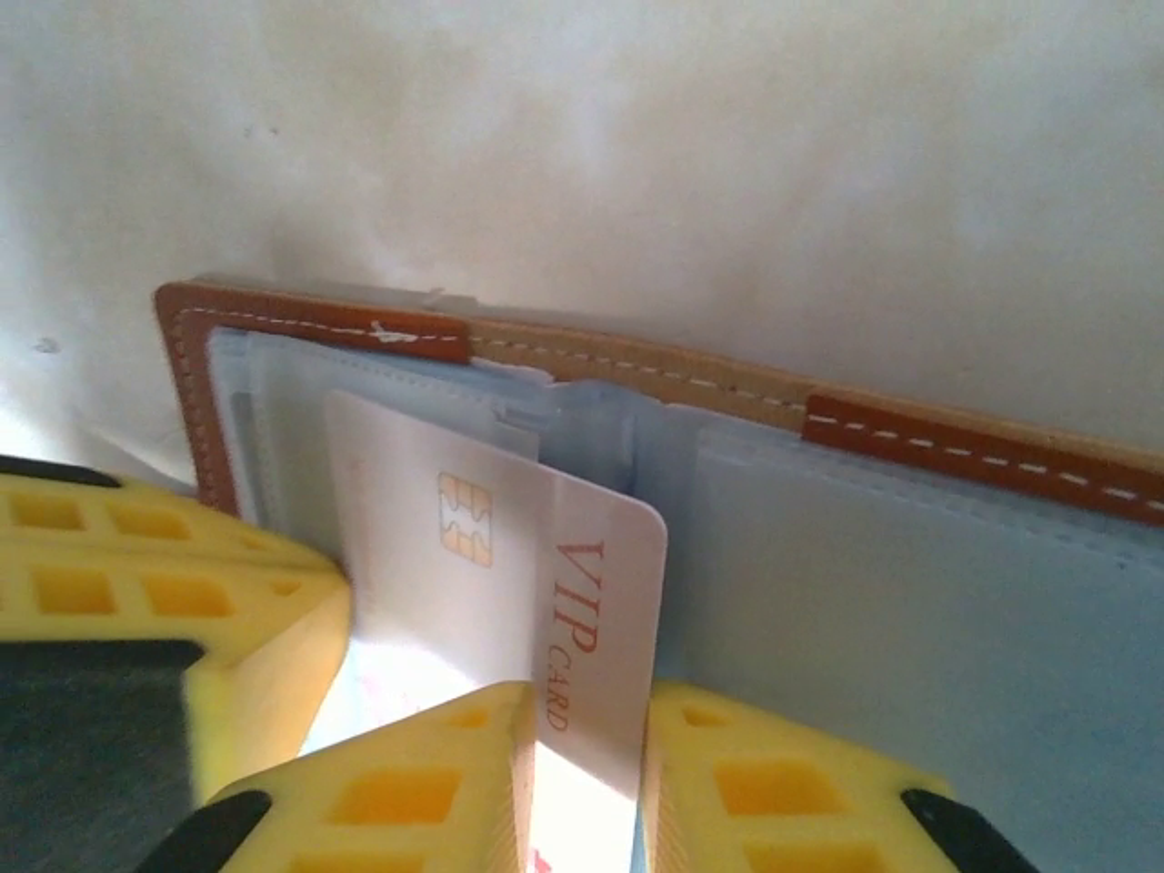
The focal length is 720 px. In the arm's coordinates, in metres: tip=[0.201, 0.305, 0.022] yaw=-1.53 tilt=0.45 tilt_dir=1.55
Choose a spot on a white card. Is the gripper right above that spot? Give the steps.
White card: at (499, 568)
Where the gripper would land: (587, 714)
Error right in the picture ≈ -0.012 m
Error up in the picture ≈ 0.020 m
Picture right, in the arm's axes = (cos(yaw), sin(yaw)) = (cos(-1.53), sin(-1.53)) = (0.041, -0.999)
Picture up, in the arm's axes = (-sin(yaw), cos(yaw)) = (0.999, 0.041)
Move = error right × picture right + error up × picture up = -0.012 × (0.041, -0.999) + 0.020 × (0.999, 0.041) = (0.019, 0.013) m
New position = tip + move = (0.201, 0.305) + (0.019, 0.013) = (0.220, 0.318) m
Length of the move = √(0.019² + 0.013²) = 0.023 m
Lined up (within 0.02 m)? 0.023 ≥ 0.02, so no
